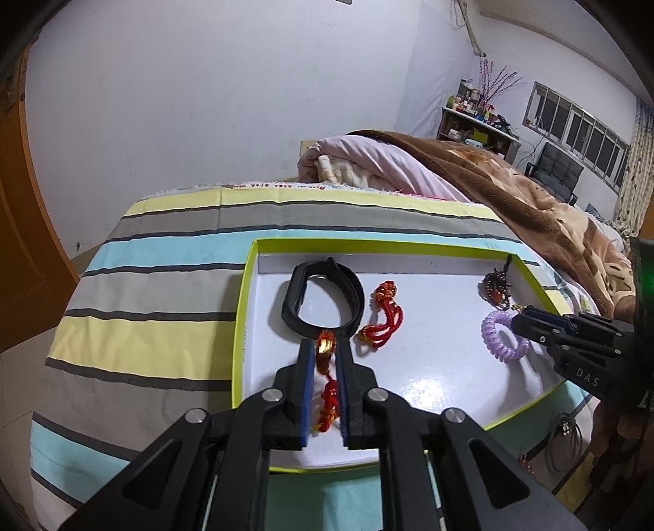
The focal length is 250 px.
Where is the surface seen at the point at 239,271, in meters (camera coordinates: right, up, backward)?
(-0.068, 0.007, -0.195)

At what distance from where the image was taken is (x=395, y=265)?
0.208 m

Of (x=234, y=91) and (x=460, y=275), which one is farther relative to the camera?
(x=234, y=91)

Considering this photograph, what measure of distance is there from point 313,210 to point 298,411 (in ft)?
0.765

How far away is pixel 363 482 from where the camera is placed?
0.099 m

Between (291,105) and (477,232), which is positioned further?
(291,105)

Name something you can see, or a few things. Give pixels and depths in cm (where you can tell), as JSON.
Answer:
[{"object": "black band", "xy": [323, 300]}, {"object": "red beaded cord bracelet", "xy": [330, 400]}, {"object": "white tray", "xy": [429, 368], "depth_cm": 15.2}]

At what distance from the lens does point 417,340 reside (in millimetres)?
167

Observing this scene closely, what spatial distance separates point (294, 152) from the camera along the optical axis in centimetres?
120.2

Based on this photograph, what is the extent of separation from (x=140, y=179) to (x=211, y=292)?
1016mm

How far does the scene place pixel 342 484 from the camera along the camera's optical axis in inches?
3.86

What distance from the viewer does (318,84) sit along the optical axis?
987 millimetres

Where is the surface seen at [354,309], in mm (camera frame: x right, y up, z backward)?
(21, -19, -169)

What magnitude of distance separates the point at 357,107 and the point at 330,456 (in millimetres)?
1587

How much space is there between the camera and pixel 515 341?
0.173m

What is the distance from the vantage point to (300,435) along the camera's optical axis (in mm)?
62

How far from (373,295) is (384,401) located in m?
0.126

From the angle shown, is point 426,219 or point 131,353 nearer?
point 131,353
